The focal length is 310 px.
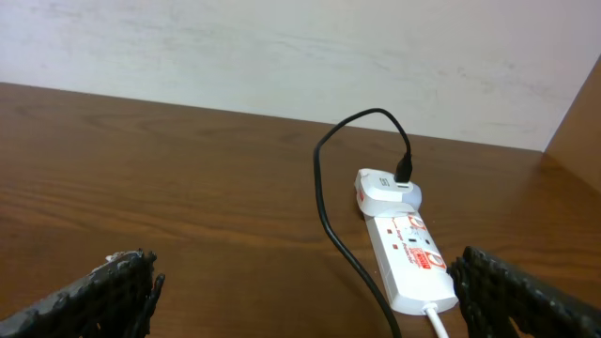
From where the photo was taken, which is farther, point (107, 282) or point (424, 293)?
point (424, 293)

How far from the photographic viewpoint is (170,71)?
56.9 centimetres

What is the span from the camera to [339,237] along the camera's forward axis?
342 millimetres

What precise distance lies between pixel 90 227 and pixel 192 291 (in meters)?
0.139

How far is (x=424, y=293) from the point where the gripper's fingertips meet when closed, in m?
0.215

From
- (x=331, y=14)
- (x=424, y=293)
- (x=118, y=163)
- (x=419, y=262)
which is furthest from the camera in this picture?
(x=331, y=14)

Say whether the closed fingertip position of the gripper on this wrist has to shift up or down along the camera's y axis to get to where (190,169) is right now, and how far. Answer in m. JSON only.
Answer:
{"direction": "up", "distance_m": 0.032}

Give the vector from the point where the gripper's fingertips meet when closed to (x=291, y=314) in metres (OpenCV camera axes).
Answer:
(-0.005, 0.088, 0.160)

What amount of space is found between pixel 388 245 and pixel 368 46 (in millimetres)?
375

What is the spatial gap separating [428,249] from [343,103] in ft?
1.167

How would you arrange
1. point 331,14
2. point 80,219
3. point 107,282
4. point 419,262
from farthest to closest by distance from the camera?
point 331,14, point 80,219, point 419,262, point 107,282

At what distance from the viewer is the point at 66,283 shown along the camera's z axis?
25.5 centimetres

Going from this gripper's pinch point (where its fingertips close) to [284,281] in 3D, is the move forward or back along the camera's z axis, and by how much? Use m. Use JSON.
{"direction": "forward", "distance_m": 0.188}

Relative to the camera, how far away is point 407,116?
60.6cm

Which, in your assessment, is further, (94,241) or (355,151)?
(355,151)

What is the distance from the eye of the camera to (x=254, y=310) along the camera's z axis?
10.00 inches

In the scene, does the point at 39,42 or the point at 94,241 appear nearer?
the point at 94,241

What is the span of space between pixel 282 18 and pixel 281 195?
317mm

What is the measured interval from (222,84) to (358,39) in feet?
0.862

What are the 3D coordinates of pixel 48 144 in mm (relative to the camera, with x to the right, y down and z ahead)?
(-356, -33, 431)

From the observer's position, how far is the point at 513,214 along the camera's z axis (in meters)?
0.428

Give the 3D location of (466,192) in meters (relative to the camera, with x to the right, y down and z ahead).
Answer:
(0.258, 0.038, 0.464)

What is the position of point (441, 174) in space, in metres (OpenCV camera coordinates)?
(0.238, 0.011, 0.500)

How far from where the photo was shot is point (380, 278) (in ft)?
0.976

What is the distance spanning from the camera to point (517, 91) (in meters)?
0.573

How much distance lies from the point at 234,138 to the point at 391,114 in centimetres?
30.4

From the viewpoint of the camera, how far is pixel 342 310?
264 millimetres
